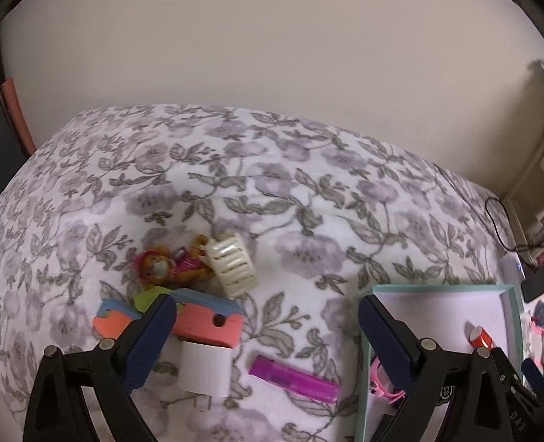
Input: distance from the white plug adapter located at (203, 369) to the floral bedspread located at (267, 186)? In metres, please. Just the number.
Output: 0.218
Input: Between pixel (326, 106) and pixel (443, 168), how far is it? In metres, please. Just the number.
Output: 0.288
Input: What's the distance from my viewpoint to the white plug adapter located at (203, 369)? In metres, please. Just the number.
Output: 0.141
